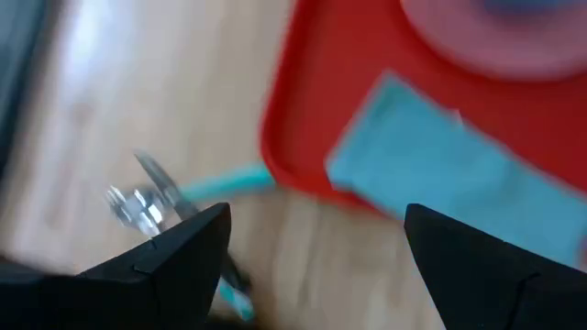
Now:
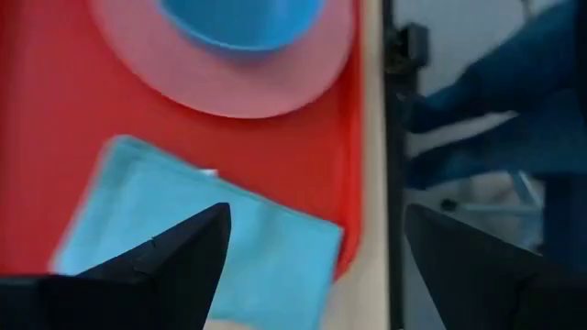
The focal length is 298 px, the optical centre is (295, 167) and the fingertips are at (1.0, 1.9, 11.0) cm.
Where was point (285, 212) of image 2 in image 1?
[531, 176]
